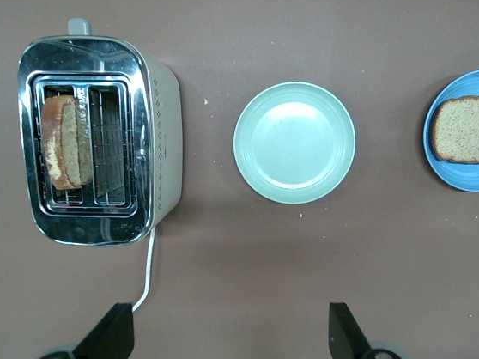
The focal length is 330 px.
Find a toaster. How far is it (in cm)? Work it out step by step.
Pixel: (125, 92)
Edges: (100, 37), (100, 245)
Span in the image = 245 - 37 = 208 px
Real span: about 24.3 cm
Depth = focal length * real span / span in the image = 330 * 24.3 / 208 = 38.6 cm
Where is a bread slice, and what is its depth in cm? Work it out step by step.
Pixel: (475, 128)
Edges: (477, 96), (477, 162)
Span in the image = 162 - 96 = 66 px
Real span: about 10.8 cm
Depth = focal length * real span / span in the image = 330 * 10.8 / 66 = 54.0 cm
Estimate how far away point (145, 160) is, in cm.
39.2
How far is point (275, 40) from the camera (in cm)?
53.9
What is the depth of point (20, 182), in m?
0.58
